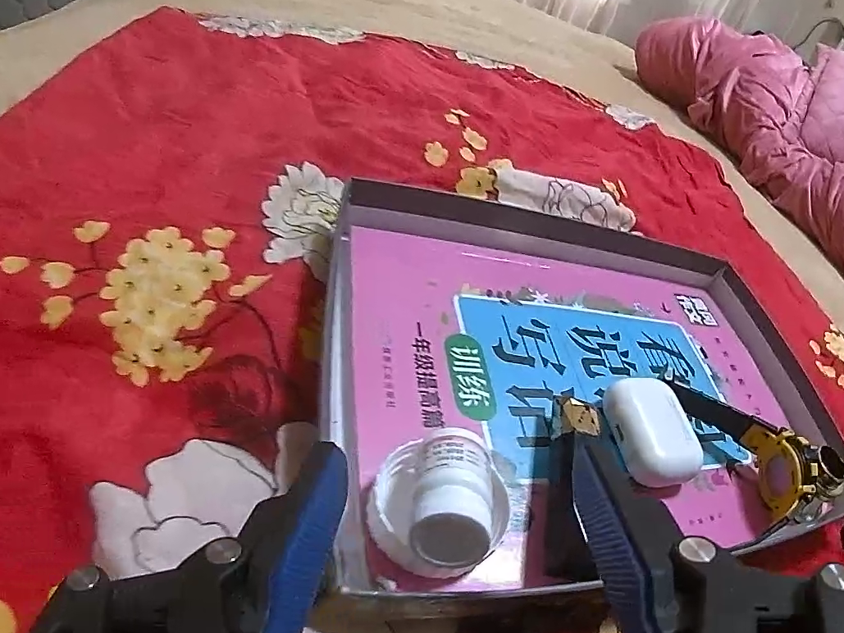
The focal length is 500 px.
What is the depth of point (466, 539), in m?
0.141
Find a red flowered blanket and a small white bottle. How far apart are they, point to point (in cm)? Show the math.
Red flowered blanket: pixel (75, 361), depth ≈ 17.0 cm
Small white bottle: pixel (453, 516), depth ≈ 13.8 cm
Gap across the image ≈ 16.9 cm
Depth gap = 17.0 - 13.8 = 3.2 cm
Straight-line distance = √(gap across the image² + depth gap²) = √(16.9² + 3.2²) = 17.2 cm
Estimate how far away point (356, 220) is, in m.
0.290
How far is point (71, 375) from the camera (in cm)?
16.5
